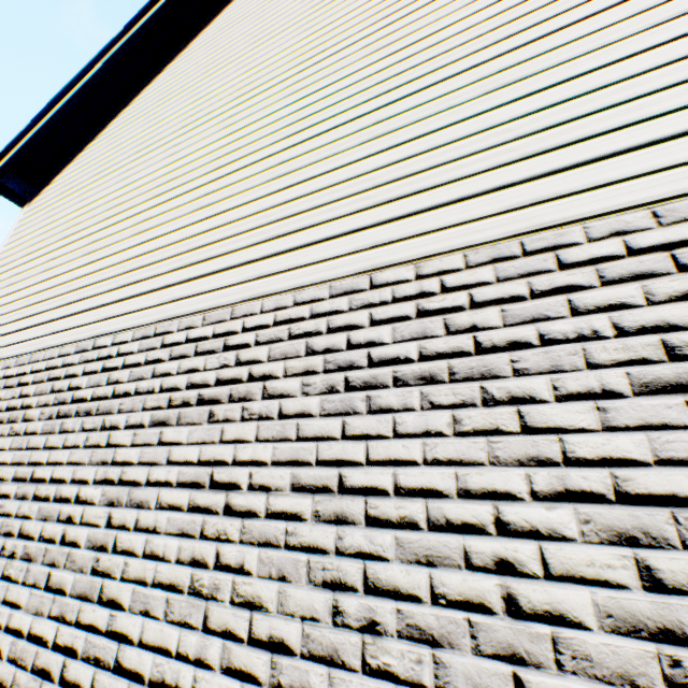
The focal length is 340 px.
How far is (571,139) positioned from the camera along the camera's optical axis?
1.78 metres

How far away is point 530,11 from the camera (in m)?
2.33

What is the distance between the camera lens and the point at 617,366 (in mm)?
1285

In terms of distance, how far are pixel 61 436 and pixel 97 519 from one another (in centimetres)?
90

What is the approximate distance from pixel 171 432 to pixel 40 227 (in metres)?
4.95

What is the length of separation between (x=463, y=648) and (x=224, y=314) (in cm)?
214

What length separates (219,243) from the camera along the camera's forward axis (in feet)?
9.15

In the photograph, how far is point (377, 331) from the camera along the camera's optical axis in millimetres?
1798

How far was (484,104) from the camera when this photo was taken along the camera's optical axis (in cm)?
215

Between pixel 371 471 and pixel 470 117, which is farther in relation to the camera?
pixel 470 117

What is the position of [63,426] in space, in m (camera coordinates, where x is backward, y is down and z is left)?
(-2.66, 0.64, 2.17)

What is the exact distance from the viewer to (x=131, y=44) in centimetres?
540

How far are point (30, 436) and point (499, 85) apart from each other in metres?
4.31

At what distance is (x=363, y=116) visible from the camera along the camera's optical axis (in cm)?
266

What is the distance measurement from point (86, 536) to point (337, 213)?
2557 mm

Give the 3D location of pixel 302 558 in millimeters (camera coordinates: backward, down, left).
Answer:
(-1484, 925, 179)

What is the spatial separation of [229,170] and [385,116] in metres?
1.55

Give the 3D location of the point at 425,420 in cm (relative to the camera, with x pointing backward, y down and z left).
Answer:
(-150, 34, -35)

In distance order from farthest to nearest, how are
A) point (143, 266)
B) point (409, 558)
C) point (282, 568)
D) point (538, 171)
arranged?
point (143, 266) → point (538, 171) → point (282, 568) → point (409, 558)

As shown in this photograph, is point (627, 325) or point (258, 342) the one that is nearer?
point (627, 325)

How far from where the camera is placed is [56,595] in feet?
6.54

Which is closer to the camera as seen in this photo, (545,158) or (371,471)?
(371,471)

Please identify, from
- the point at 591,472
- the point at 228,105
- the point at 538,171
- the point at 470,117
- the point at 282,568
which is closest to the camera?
the point at 591,472
